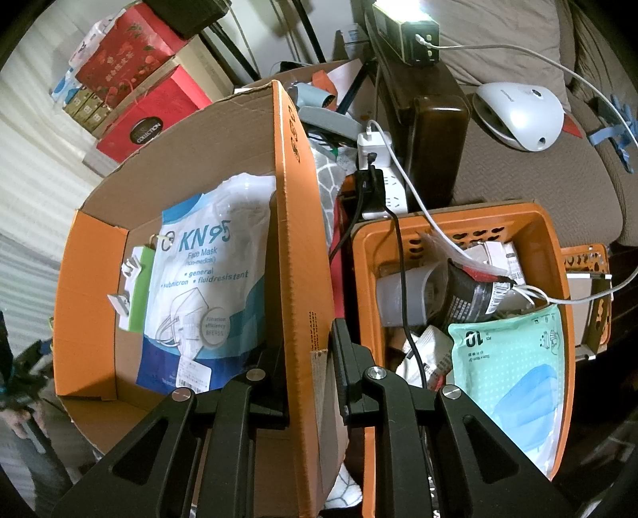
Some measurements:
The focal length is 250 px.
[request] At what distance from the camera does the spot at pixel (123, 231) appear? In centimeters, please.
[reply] 27.2 cm.
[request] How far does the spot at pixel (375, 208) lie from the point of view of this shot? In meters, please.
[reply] 0.336 m.
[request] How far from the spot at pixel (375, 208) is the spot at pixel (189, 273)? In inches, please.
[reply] 10.1 in.
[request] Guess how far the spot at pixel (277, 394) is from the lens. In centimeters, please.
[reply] 7.4 cm.
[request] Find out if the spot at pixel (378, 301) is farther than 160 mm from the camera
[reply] Yes.
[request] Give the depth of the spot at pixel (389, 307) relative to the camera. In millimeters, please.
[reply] 233 mm.
